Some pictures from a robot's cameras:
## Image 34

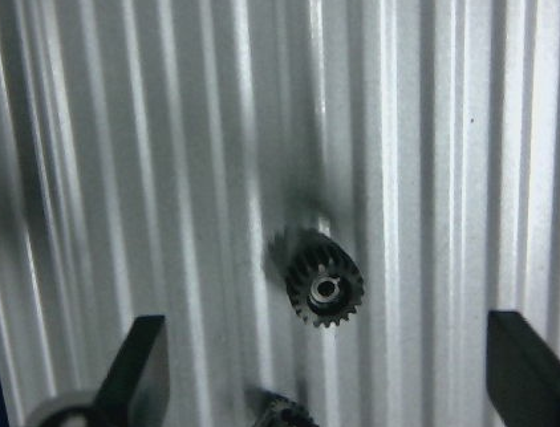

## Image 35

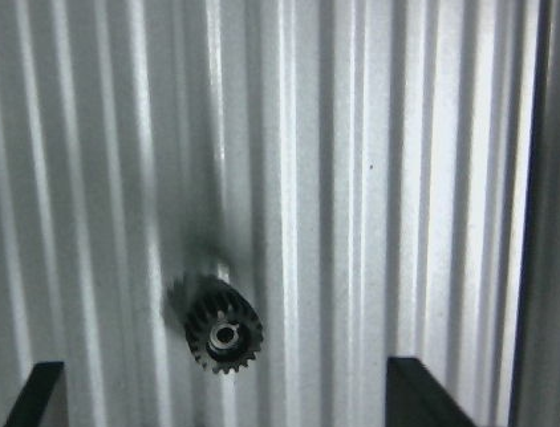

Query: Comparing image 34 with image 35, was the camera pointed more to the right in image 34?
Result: no
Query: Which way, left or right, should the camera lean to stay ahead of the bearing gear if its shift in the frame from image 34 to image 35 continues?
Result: left
